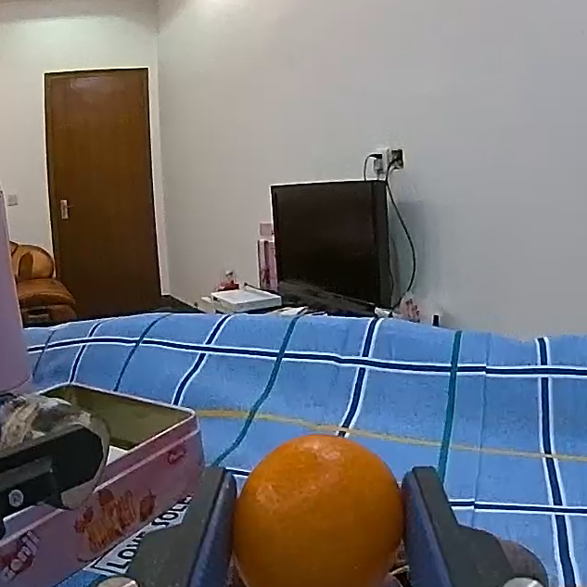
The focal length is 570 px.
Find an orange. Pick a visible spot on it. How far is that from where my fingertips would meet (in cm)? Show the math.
Where the fingertips would meet: pixel (320, 492), depth ≈ 12.9 cm
Orange: pixel (320, 515), depth ≈ 10.6 cm
Ahead = object depth - fingertip depth = 10.6 - 12.9 = -2.3 cm
Right of the fingertips ≈ 0.0 cm
Down from the fingertips ≈ -0.2 cm
Total distance = √(ahead² + right² + down²) = √((-2.3)² + 0.0² + (-0.2)²) = 2.3 cm
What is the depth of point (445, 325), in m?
1.860
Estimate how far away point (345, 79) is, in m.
2.106
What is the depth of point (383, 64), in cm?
189.8
